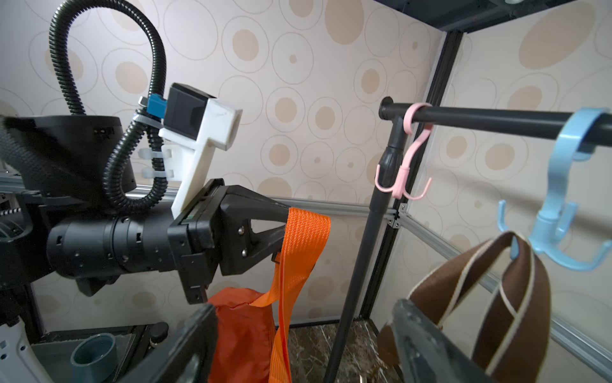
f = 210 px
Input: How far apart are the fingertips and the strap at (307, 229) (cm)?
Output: 9.5cm
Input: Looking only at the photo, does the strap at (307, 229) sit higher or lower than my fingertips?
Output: Higher
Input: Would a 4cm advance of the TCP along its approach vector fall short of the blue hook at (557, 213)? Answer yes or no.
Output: Yes
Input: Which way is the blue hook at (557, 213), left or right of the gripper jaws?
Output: Right
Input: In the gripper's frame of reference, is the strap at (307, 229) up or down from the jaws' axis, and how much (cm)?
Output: Down by 2.5cm
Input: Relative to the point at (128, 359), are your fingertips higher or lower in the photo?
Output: Higher
